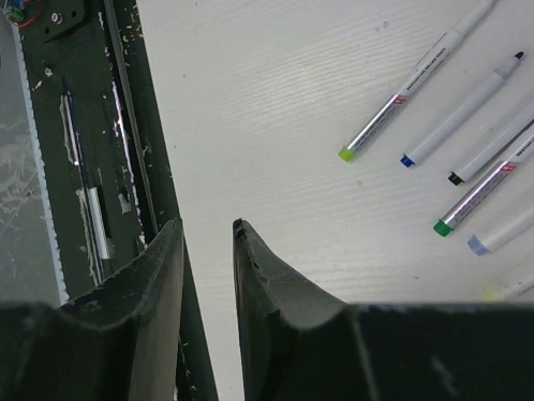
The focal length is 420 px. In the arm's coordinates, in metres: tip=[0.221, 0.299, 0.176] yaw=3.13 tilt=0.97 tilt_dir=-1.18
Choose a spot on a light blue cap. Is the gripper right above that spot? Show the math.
Light blue cap: at (478, 249)
Spot straight below the gripper: (325, 196)
Gap right in the picture ~ 0.091 m
Gap up in the picture ~ -0.027 m
Picture right, in the arm's axes = (cos(yaw), sin(yaw)) = (cos(3.13), sin(3.13)) = (-1.000, 0.012)
Picture up, in the arm's axes = (-sin(yaw), cos(yaw)) = (-0.012, -1.000)
Move = gap right * picture right + gap up * picture up = 0.091 * (-1.000, 0.012) + (-0.027) * (-0.012, -1.000) = (-0.091, 0.028) m
Target = tip + move = (0.221, 0.299) + (-0.091, 0.028) = (0.130, 0.327) m
Distance to move = sqrt((-0.091)**2 + 0.028**2) = 0.095 m
Lined up (within 0.02 m)? 0.095 >= 0.02, so no
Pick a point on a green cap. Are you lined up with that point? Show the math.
Green cap: at (443, 229)
Spot straight below the gripper: (325, 196)
Gap right in the picture ~ 0.073 m
Gap up in the picture ~ -0.017 m
Picture right, in the arm's axes = (cos(yaw), sin(yaw)) = (cos(3.13), sin(3.13)) = (-1.000, 0.012)
Picture up, in the arm's axes = (-sin(yaw), cos(yaw)) = (-0.012, -1.000)
Move = gap right * picture right + gap up * picture up = 0.073 * (-1.000, 0.012) + (-0.017) * (-0.012, -1.000) = (-0.073, 0.018) m
Target = tip + move = (0.221, 0.299) + (-0.073, 0.018) = (0.148, 0.317) m
Distance to move = sqrt((-0.073)**2 + 0.018**2) = 0.075 m
Lined up (within 0.02 m)? 0.075 >= 0.02, so no
